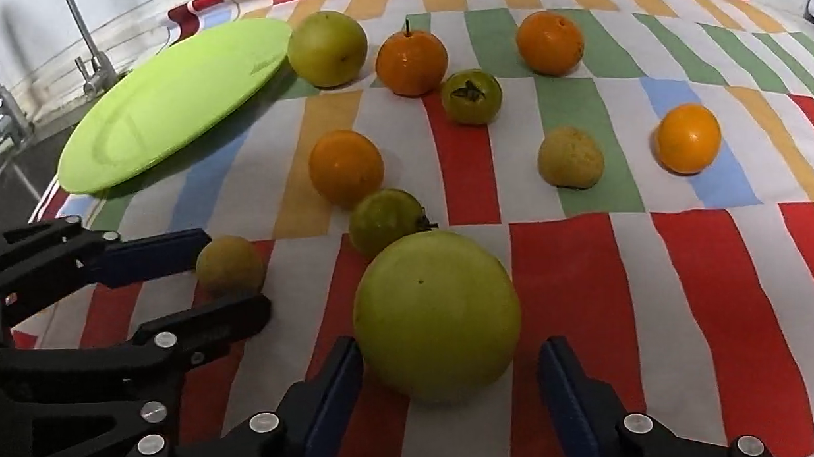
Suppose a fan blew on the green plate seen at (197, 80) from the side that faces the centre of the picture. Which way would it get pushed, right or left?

Left.

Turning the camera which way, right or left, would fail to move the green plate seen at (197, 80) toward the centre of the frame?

Right.

